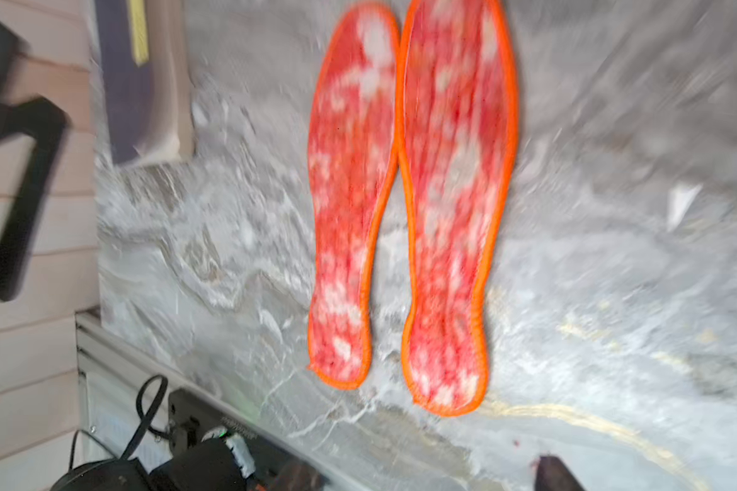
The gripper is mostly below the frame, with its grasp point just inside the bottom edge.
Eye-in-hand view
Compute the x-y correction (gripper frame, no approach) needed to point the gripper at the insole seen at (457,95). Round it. right 2cm, then up 5cm
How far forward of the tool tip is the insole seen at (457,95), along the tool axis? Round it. about 19cm
